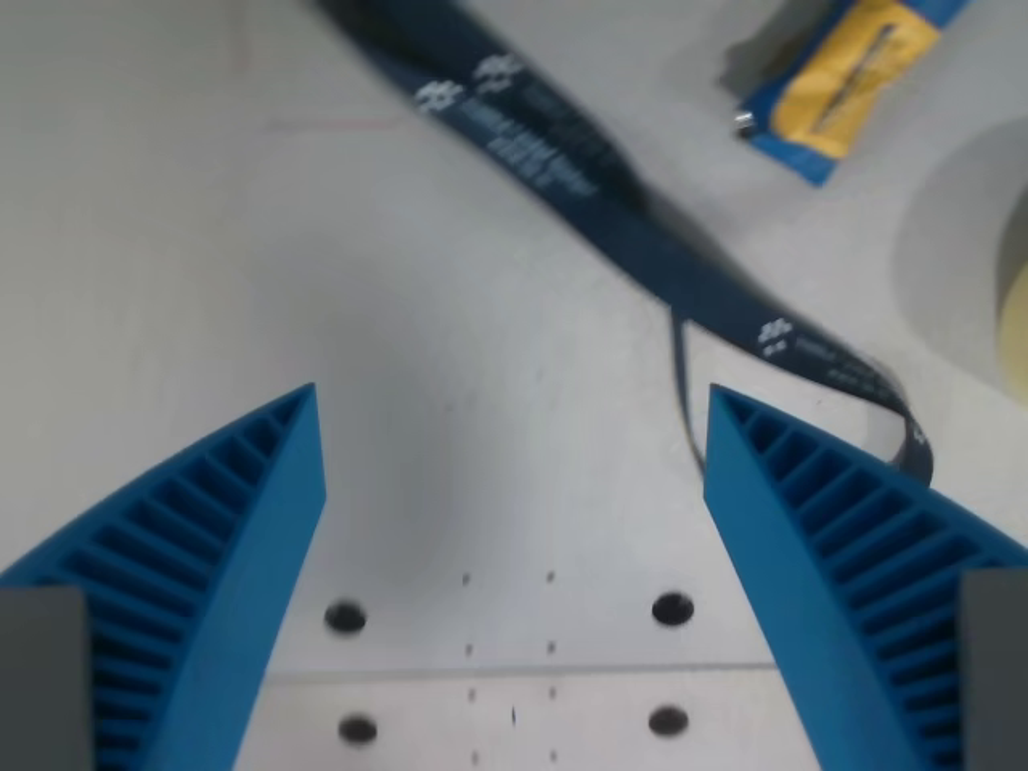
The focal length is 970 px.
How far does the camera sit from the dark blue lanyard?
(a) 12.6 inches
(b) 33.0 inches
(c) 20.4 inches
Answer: a
